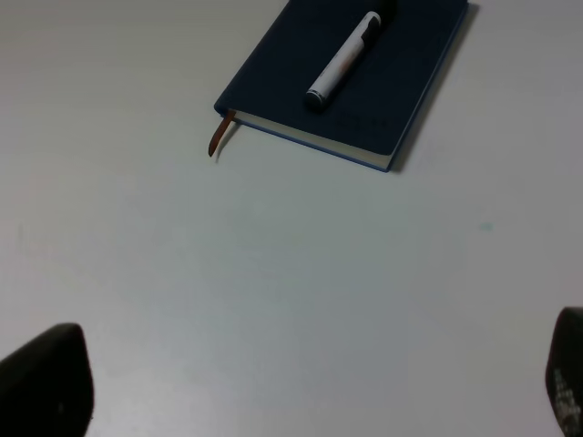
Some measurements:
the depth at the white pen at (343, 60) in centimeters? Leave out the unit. 43.7
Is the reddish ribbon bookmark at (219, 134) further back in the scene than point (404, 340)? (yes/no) yes
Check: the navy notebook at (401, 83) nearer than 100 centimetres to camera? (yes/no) yes
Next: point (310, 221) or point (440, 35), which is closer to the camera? point (310, 221)
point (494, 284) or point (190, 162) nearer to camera point (494, 284)
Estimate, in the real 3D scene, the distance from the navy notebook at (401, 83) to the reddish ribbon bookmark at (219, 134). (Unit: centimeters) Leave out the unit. 14.9
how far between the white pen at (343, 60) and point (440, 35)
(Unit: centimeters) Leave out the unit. 9.3
